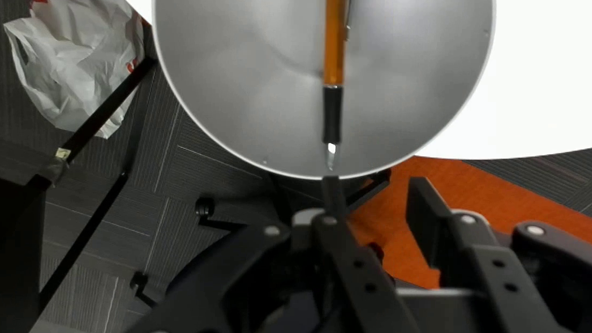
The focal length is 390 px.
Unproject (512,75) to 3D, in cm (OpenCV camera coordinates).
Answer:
(14.9, -6.2, 26.8)

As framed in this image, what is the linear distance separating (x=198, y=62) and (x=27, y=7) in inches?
44.29

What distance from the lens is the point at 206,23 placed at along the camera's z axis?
0.228m

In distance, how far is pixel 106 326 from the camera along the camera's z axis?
2.141m

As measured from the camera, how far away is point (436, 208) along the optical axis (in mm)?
138

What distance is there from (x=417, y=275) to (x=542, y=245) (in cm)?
162.7

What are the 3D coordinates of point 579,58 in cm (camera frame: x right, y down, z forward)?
(18.7, -7.1, 25.6)

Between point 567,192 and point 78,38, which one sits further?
point 567,192

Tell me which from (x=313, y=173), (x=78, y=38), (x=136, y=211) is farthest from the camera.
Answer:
(x=136, y=211)

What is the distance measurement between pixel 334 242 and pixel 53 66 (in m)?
0.923

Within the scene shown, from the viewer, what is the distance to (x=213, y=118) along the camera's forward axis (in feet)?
0.782

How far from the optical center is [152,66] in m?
1.082

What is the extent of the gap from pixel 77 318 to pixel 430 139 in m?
2.406

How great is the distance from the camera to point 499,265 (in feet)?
0.314

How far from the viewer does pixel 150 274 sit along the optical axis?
1796 mm

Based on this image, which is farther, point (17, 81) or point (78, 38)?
point (17, 81)

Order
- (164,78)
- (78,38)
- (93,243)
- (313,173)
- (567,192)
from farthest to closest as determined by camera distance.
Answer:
(93,243) > (567,192) > (164,78) > (78,38) > (313,173)

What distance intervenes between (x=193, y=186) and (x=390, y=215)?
2.356 ft

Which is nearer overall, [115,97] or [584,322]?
[584,322]

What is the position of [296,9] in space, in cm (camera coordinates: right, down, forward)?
(0.0, -10.0, 25.0)

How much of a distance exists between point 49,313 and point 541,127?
8.115ft

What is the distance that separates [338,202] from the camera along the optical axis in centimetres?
14.2

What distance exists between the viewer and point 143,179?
1.426 meters
